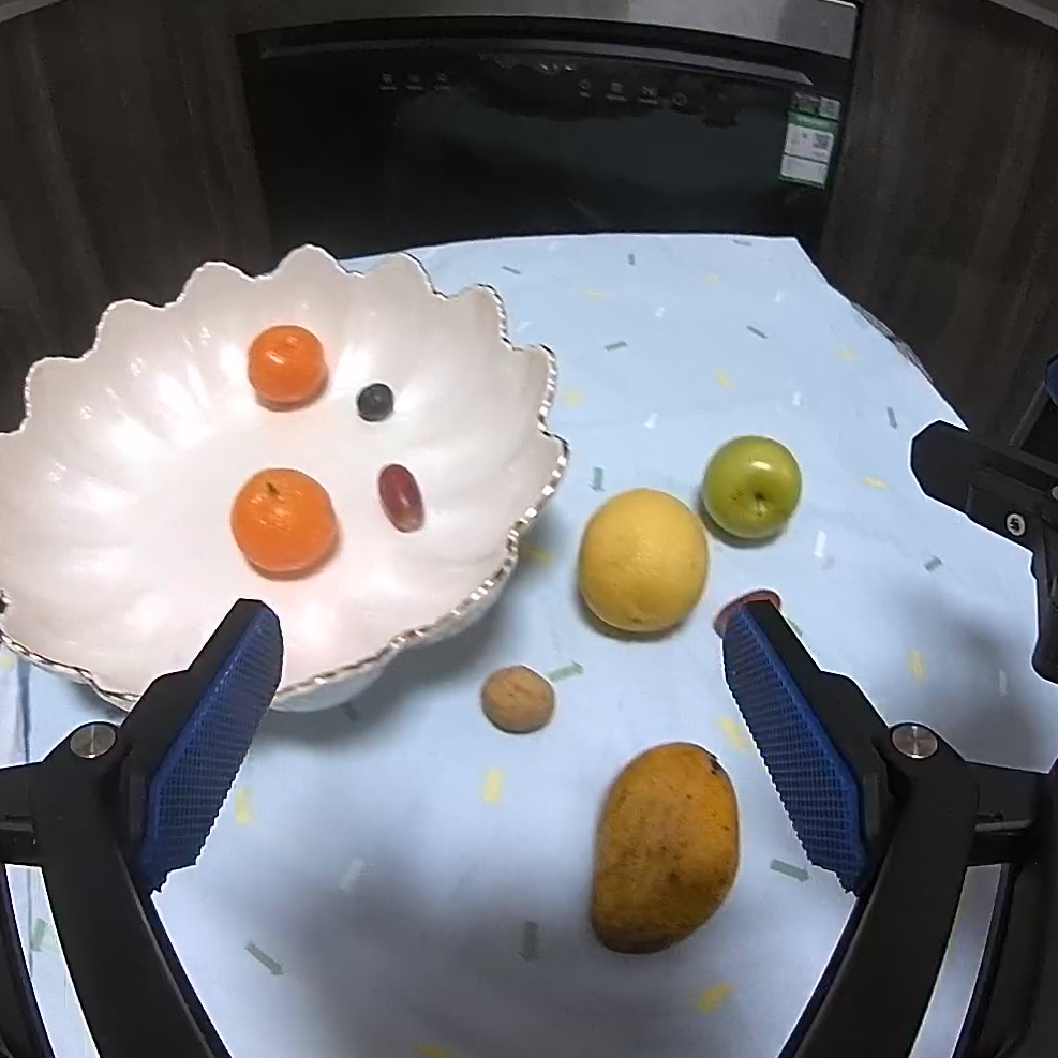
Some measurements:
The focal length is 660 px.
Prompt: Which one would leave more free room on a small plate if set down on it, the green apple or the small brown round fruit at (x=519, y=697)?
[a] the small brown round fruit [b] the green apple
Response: [a]

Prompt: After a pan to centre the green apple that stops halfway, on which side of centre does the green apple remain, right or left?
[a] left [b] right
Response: [b]

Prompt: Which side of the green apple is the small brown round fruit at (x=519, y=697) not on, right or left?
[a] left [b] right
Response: [b]

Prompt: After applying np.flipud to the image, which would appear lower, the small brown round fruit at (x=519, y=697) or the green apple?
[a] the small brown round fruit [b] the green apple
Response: [b]

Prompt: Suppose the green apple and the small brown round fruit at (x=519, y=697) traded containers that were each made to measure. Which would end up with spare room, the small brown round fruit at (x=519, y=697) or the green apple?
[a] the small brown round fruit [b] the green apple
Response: [a]

